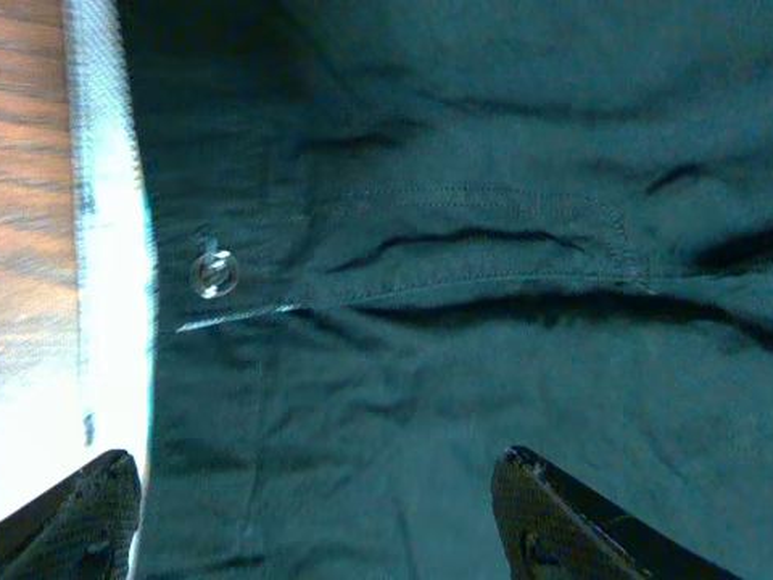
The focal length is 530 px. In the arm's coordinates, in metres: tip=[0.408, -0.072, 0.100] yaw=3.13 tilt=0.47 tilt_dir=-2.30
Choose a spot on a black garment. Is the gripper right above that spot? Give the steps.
Black garment: at (501, 184)
Going straight down, the gripper lands at: (226, 353)
Error right in the image ~ 0.113 m
Error up in the image ~ 0.066 m
Image right, in the arm's axes = (cos(yaw), sin(yaw)) = (cos(3.13), sin(3.13)) = (-1.000, 0.012)
Image up, in the arm's axes = (-sin(yaw), cos(yaw)) = (-0.012, -1.000)
Move = error right * image right + error up * image up = 0.113 * (-1.000, 0.012) + 0.066 * (-0.012, -1.000) = (-0.114, -0.065) m
New position = tip + move = (0.408, -0.072) + (-0.114, -0.065) = (0.294, -0.137) m
Distance to move = sqrt((-0.114)**2 + (-0.065)**2) = 0.131 m
Lined up (within 0.02 m)? 0.131 >= 0.02, so no
